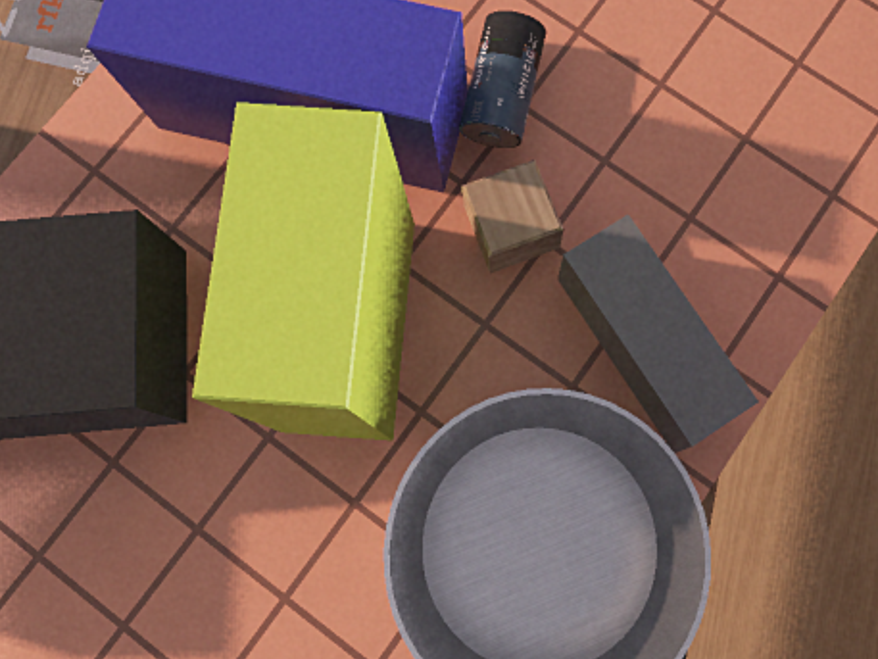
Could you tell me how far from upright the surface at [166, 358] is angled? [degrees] 0 degrees
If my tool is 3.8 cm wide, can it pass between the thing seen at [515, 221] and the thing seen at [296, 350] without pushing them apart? no
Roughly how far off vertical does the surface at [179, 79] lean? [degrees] 0 degrees
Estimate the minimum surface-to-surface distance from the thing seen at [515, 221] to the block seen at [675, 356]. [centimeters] 1.0 cm
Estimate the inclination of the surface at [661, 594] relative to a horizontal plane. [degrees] 84 degrees
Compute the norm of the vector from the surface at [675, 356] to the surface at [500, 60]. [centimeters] 13.7 cm
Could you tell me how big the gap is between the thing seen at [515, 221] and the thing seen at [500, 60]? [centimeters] 1.4 cm
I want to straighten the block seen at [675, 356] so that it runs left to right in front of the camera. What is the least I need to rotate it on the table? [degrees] 58 degrees
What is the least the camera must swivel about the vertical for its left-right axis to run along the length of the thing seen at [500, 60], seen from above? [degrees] 77 degrees
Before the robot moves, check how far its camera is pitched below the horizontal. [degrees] 79 degrees
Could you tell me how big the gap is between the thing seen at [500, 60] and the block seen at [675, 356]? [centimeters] 5.3 cm
